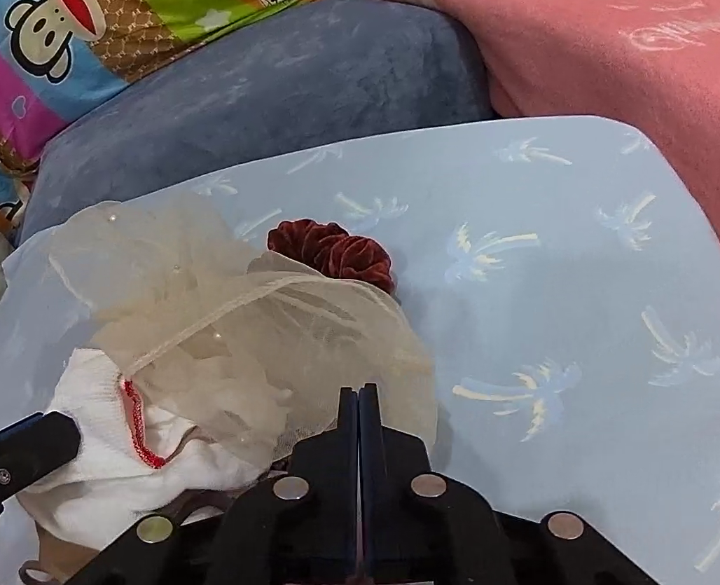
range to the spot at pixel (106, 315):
14.9 centimeters
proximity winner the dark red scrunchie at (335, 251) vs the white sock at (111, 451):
the white sock
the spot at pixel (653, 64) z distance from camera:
26.4 centimeters
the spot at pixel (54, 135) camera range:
66.4 centimeters
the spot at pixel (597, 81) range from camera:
33.3 centimeters
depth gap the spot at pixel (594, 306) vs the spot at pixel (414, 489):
11.9 centimeters
